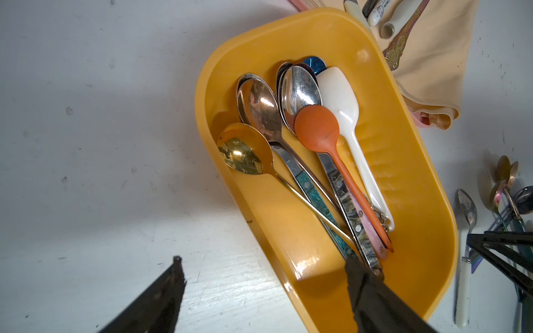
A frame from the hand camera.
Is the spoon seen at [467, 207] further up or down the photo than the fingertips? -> In the photo, the spoon seen at [467, 207] appears further up.
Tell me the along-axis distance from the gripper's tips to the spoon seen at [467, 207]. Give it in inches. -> To be level with the spoon seen at [467, 207], the gripper must still advance 7 inches.
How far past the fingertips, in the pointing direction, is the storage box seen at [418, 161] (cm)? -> Along where the gripper points, the separation between its tips and the storage box seen at [418, 161] is 9 centimeters.
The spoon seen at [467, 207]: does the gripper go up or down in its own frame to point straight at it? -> In the gripper's own frame, the vertical direction toward the spoon seen at [467, 207] is down.
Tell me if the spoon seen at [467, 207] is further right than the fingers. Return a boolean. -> True
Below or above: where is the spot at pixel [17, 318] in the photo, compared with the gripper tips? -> The spot at pixel [17, 318] appears below the gripper tips in the photo.
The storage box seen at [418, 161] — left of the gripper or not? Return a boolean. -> False
